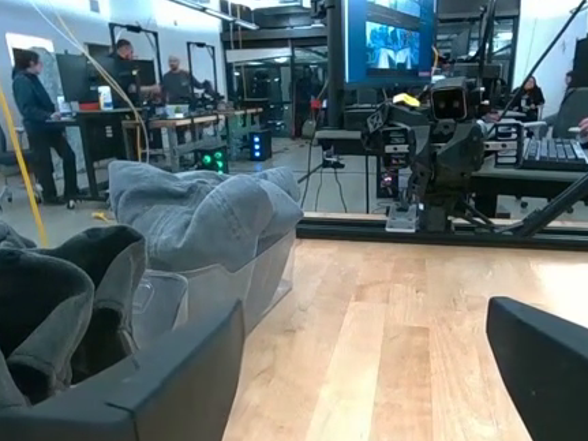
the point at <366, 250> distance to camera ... 730 mm
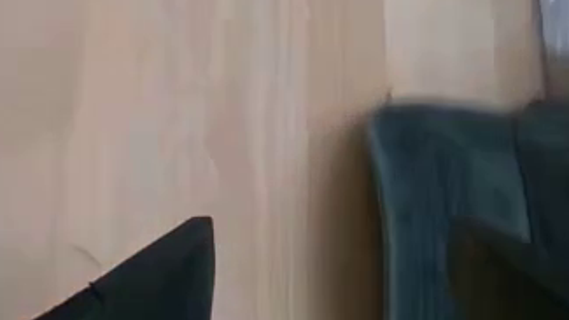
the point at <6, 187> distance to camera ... 157 mm
